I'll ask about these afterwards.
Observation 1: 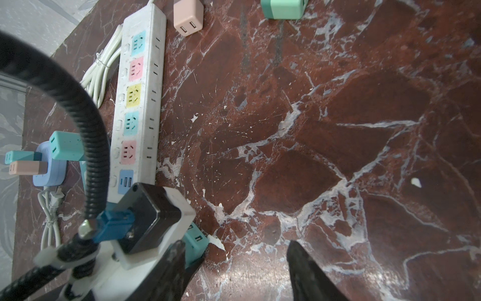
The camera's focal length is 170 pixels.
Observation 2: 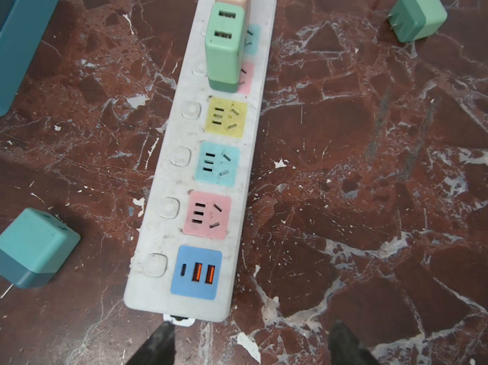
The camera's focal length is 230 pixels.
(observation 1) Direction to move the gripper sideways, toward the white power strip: left.
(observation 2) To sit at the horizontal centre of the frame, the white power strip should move right.
